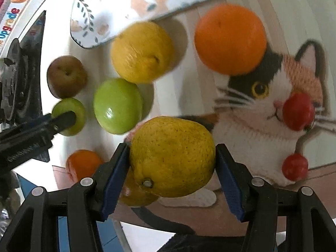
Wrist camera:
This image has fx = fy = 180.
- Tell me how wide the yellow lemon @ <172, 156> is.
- 5.1cm
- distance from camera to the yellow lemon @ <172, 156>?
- Roughly 9.1cm from the viewpoint.
